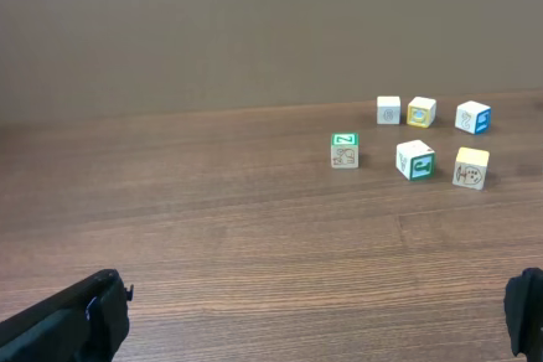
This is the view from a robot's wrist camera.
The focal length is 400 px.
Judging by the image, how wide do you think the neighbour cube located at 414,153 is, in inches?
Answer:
1.5 in
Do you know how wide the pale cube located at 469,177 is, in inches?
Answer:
1.2 in
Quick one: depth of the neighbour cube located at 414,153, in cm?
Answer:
42.7 cm
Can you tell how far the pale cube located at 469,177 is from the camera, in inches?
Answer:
16.2 in
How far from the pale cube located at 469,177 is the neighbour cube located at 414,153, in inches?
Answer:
2.4 in
